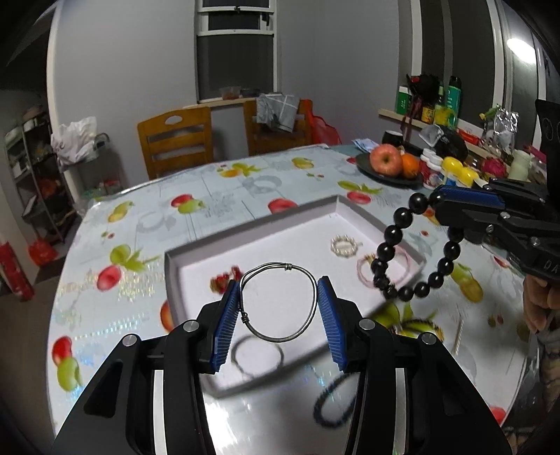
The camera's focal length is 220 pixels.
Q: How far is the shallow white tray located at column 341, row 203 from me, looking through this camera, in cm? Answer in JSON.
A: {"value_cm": 36.5}
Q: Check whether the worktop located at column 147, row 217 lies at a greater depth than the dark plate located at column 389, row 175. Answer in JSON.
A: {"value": false}
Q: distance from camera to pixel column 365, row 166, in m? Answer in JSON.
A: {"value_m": 0.523}
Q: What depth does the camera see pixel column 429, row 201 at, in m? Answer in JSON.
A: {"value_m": 0.118}
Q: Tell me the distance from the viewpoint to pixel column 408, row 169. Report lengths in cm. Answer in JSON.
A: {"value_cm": 48.2}
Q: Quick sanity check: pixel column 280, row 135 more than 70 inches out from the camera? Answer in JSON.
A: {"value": false}
